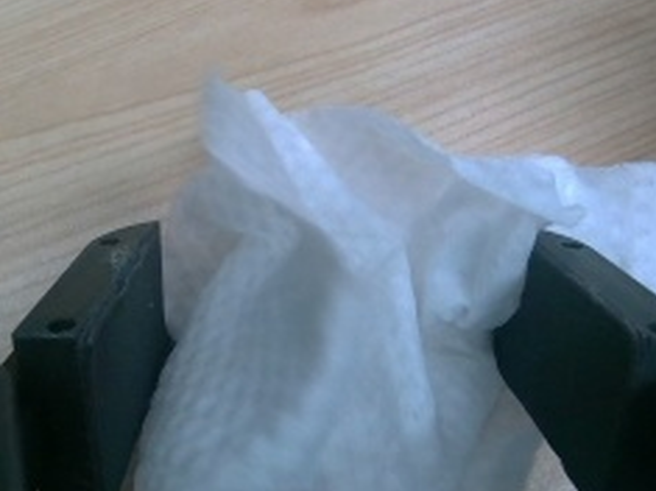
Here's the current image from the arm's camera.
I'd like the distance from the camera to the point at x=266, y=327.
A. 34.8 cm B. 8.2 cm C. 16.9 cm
B.
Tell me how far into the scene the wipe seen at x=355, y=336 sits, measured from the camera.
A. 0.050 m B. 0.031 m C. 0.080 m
C.
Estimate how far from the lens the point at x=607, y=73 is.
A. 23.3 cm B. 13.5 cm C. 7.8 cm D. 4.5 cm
B.
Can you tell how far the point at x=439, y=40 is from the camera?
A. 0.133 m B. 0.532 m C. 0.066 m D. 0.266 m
A.
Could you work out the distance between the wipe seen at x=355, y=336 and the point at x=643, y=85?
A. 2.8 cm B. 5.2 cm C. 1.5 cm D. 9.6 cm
D.
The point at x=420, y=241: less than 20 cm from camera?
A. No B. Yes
B.
